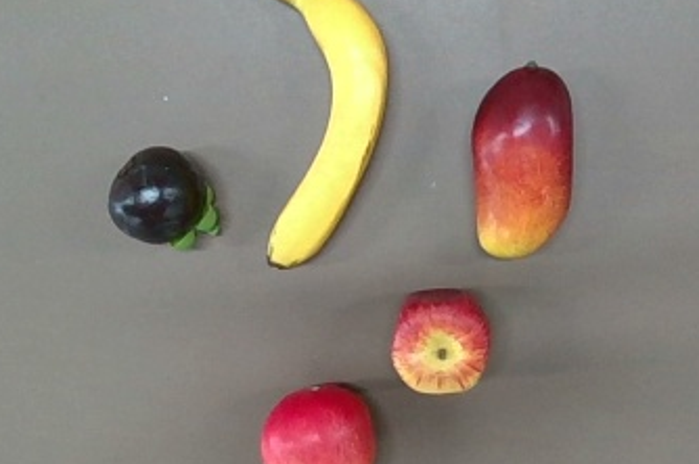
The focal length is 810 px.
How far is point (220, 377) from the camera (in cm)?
58.5
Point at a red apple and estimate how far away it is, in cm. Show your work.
Position in the image: (442, 337)
Edges: (440, 289), (440, 393)
Apparent span = 393 - 289 = 104 px
True span: about 6.7 cm
Depth = focal length * true span / apparent span = 810 * 6.7 / 104 = 52.2 cm
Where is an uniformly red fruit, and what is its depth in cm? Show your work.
Position in the image: (321, 446)
Edges: (262, 448), (375, 448)
Apparent span = 375 - 262 = 113 px
True span: about 7.5 cm
Depth = focal length * true span / apparent span = 810 * 7.5 / 113 = 53.8 cm
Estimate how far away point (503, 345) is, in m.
0.574
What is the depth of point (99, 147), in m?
0.554
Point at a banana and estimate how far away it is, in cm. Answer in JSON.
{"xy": [348, 38], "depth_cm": 50.6}
